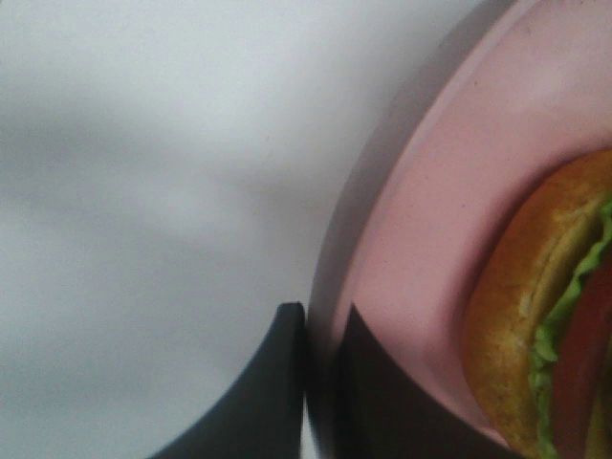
Query: the spot at (145,114) further from lens than the spot at (201,353)
Result: no
Query: Can you tell how far the spot at (495,283) is from the camera in millimeters? Just the number.
Result: 137
Query: What's the as-the-crow-flies distance from the spot at (195,428) to the spot at (276,284) in millimeters? Just the number.
Result: 133
Query: Please determine whether the spot at (530,292) is closer to the camera than the spot at (50,196).
Result: yes
Query: Looking at this photo, what's the depth of the spot at (195,428) in millimeters? Just the number.
Result: 68
Query: What's the camera depth reading for the spot at (276,284) in millimeters? Just the number.
Result: 202
Query: Give me the direct distance from the spot at (50,196) to the spot at (145,114). In millimeters, please. Just the number.
Result: 40
